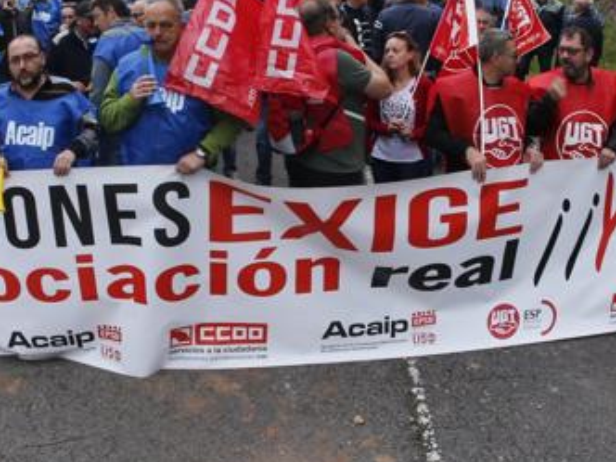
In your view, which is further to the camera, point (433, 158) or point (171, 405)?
point (433, 158)

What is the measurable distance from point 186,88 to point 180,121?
315mm

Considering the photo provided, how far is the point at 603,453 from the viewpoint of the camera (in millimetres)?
4410

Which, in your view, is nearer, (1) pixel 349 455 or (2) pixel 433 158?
(1) pixel 349 455

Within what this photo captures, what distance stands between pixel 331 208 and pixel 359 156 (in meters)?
0.45

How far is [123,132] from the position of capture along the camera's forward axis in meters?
4.95

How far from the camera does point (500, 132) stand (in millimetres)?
5241

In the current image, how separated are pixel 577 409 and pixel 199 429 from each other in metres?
2.06

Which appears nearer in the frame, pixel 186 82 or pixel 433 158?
pixel 186 82

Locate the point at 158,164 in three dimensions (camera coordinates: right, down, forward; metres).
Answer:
(-0.82, -0.37, 4.90)

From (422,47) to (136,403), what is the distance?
18.8 ft

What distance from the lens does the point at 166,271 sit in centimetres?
484

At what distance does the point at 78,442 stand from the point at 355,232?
1839 millimetres

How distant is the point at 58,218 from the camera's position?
4.78 m

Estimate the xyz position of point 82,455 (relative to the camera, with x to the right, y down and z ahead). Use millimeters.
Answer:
(-1132, 1128, 4442)

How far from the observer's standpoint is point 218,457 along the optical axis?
4.43 m

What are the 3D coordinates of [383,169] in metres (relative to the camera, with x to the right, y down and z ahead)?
(0.47, -0.38, 5.56)

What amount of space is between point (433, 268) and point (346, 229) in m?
0.57

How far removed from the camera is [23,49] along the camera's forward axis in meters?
4.88

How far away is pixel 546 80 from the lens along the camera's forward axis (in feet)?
18.0

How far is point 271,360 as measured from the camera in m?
5.10
